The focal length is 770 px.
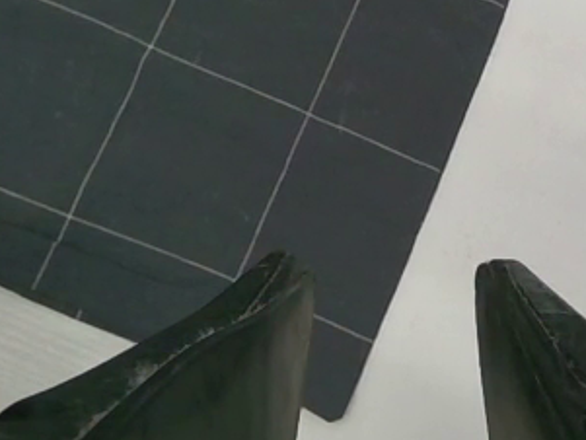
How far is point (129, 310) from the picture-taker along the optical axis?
391mm

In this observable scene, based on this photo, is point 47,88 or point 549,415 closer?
point 549,415

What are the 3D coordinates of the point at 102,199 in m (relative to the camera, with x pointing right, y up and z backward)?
(-0.092, 0.011, -0.395)

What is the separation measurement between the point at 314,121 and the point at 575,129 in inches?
5.54

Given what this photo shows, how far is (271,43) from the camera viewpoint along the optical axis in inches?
15.71

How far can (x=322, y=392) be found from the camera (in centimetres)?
38.8

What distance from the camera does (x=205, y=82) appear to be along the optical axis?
1.306 feet

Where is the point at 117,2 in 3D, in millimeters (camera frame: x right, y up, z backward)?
(-88, 111, -401)

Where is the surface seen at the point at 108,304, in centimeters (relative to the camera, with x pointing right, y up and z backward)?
(-8.8, -4.1, -39.1)

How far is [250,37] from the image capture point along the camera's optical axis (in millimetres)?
400

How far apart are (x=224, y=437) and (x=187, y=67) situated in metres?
0.335

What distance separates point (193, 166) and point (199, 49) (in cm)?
6.1

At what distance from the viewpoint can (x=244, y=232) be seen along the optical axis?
39.3cm

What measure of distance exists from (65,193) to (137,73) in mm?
70

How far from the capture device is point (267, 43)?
39.9 cm

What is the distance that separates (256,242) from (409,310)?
85mm

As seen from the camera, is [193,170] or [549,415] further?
[193,170]

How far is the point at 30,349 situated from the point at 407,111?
21.9 cm

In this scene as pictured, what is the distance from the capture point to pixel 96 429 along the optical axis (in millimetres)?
68

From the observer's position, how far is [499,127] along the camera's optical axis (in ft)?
1.299
